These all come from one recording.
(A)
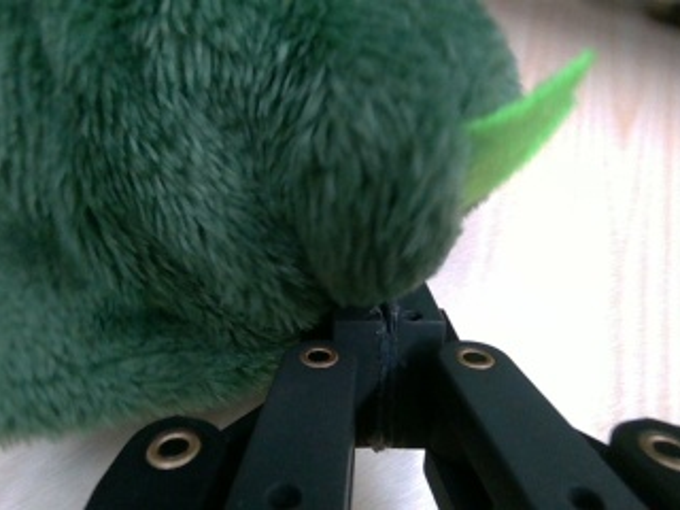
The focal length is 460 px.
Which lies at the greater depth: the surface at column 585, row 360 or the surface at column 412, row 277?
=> The surface at column 585, row 360.
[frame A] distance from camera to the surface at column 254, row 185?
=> ~78 mm.
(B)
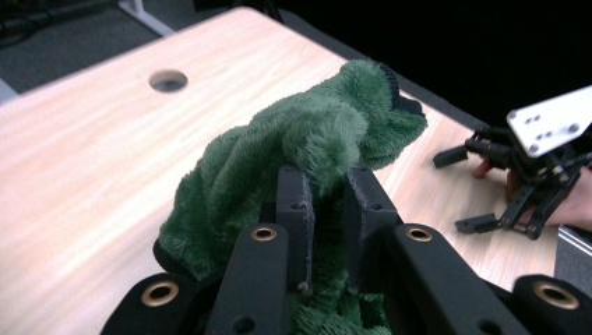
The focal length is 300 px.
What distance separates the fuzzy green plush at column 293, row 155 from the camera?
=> ~102 mm.
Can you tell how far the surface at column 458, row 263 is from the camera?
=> ~61 mm.
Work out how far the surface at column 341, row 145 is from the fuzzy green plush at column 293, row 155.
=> ~16 mm.
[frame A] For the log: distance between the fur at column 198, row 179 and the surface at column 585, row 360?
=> ~104 mm.
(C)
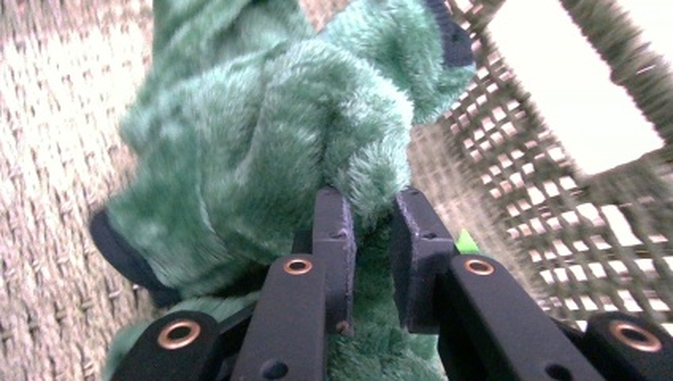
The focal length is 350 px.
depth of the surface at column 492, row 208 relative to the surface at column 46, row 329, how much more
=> ~52 mm.
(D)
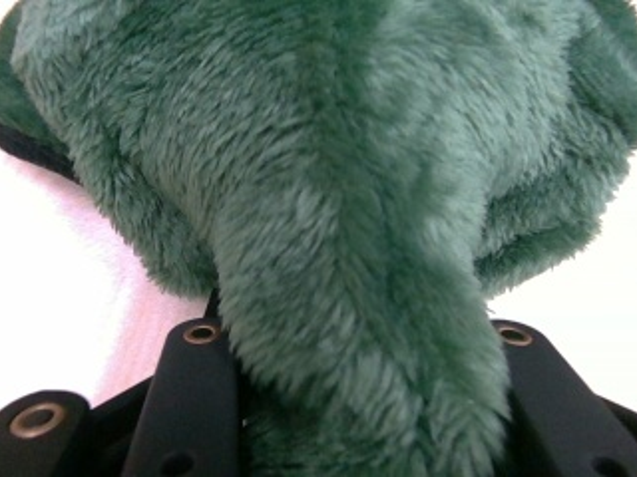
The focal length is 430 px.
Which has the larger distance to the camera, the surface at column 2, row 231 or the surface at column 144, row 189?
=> The surface at column 2, row 231.
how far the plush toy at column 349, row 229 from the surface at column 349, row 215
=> ~2 mm.
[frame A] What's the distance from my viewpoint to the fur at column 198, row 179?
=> ~78 mm.
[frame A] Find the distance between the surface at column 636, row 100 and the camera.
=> ~172 mm.
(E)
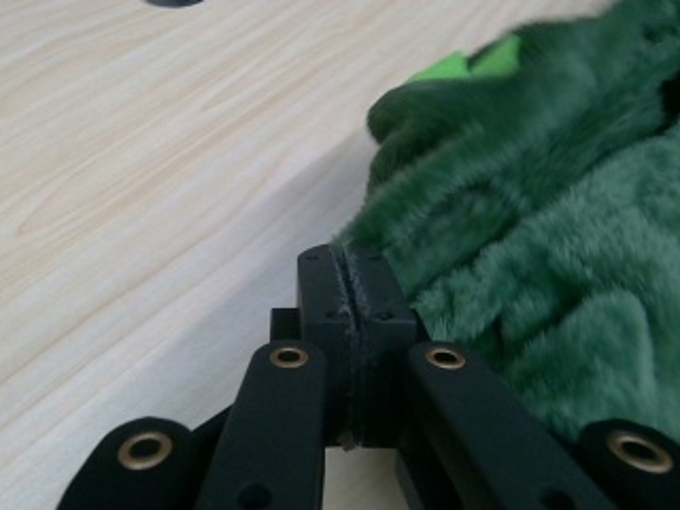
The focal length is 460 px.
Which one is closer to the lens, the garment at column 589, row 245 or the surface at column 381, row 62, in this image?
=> The garment at column 589, row 245.
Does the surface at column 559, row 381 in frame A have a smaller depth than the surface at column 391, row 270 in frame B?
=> Nope.
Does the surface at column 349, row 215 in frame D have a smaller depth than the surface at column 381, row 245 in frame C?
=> Yep.
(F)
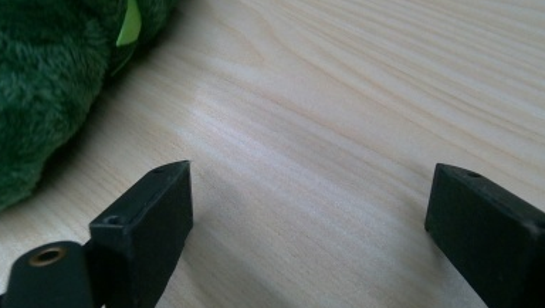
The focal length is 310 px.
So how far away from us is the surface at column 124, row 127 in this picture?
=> ~123 mm.
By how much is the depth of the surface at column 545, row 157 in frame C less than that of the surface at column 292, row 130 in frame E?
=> 60 mm.
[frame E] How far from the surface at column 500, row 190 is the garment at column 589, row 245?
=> ~24 mm.
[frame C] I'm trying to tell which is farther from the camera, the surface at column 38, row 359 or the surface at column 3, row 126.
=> The surface at column 3, row 126.
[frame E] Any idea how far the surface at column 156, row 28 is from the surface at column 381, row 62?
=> ~126 mm.
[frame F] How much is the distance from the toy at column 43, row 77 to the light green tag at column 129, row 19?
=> ~40 mm.
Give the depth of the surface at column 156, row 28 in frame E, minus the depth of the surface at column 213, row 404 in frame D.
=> 187 mm.
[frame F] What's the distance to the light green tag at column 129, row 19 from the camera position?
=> ~121 mm.
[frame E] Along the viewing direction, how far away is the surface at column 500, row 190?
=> ~122 mm.
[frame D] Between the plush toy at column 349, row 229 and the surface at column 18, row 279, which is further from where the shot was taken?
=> The surface at column 18, row 279.
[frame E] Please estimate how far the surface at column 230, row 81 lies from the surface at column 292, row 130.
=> ~46 mm.
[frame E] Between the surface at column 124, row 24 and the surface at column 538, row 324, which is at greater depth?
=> The surface at column 124, row 24.
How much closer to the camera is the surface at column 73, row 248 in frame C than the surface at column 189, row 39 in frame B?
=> 310 mm.
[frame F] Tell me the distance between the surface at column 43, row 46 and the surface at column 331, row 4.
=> ~127 mm.
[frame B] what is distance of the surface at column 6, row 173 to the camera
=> ~291 mm.
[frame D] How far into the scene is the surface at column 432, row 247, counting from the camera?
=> ~69 mm.
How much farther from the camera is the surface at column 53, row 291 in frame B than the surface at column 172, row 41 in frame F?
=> 92 mm.
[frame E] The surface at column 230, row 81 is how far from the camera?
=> ~232 mm.
